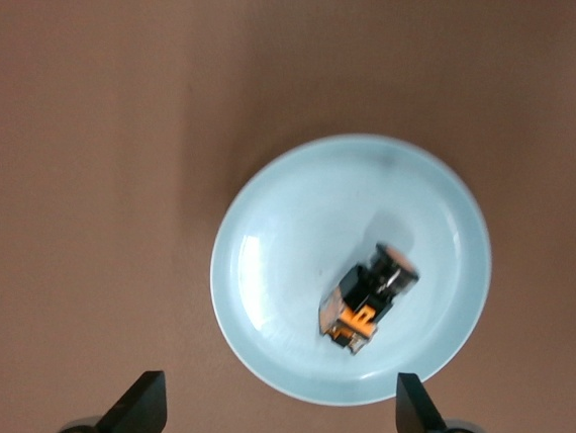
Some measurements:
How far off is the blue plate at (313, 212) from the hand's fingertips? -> 12.6 centimeters
